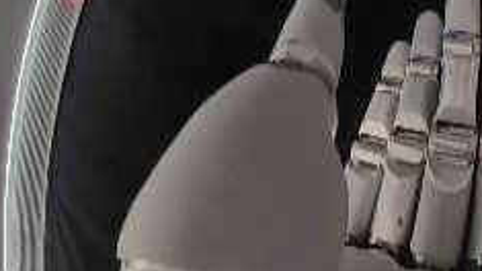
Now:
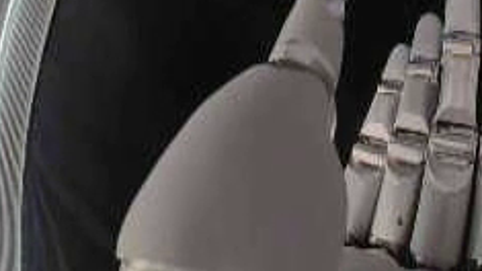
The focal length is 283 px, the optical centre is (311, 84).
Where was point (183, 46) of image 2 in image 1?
[205, 76]
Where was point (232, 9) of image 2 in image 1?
[254, 36]
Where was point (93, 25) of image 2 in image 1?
[112, 56]
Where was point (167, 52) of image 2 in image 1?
[188, 82]
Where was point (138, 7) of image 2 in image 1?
[157, 36]
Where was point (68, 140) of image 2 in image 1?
[90, 171]
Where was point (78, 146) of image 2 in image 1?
[101, 177]
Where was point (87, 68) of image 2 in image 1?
[107, 99]
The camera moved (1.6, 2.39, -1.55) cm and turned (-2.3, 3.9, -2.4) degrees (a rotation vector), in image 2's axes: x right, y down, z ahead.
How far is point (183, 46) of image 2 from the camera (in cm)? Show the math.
In image 1: (205, 76)
Lens distortion: too large to triangulate
Depth by eye ≈ 71.2 cm
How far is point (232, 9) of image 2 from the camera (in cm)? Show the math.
In image 1: (254, 36)
Lens distortion: too large to triangulate
Depth by eye ≈ 68.9 cm
